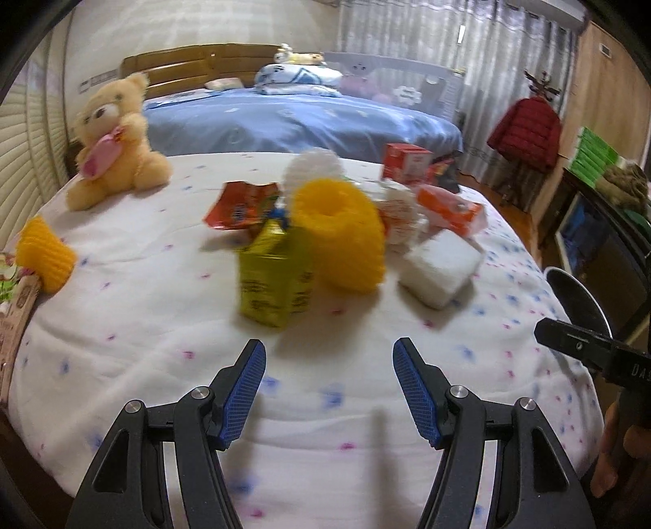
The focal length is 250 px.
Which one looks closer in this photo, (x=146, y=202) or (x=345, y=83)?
(x=146, y=202)

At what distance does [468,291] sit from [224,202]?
0.851ft

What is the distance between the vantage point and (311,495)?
9.6 centimetres

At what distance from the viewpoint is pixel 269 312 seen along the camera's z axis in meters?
0.161

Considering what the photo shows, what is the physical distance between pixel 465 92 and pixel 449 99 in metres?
0.673

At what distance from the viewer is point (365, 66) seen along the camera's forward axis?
1.631 meters

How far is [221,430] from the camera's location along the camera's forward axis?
2.46 inches

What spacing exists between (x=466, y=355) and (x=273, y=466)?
0.514 feet

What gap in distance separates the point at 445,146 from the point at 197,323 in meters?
1.668

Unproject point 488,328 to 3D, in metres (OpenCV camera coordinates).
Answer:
(0.142, 0.044, 0.189)

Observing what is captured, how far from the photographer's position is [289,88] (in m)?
1.372

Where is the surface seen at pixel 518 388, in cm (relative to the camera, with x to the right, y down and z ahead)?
(15.5, 8.9, 14.7)

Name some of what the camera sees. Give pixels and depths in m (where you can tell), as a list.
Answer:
- orange-and-white plastic wrapper (452, 210): 0.270 m
- crumpled yellow foil packet (271, 281): 0.148 m
- torn red snack bag (240, 206): 0.236 m
- white rectangular foam block (442, 267): 0.193 m
- small red-and-white carton (407, 163): 0.287 m
- yellow foam fruit net (340, 234)

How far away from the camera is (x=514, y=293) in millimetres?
226

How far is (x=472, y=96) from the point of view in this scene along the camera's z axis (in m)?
1.670

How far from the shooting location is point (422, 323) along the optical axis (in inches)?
7.44

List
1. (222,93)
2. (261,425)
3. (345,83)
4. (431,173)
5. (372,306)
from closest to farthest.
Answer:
(261,425) → (372,306) → (431,173) → (222,93) → (345,83)

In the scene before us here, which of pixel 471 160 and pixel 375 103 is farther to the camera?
pixel 471 160
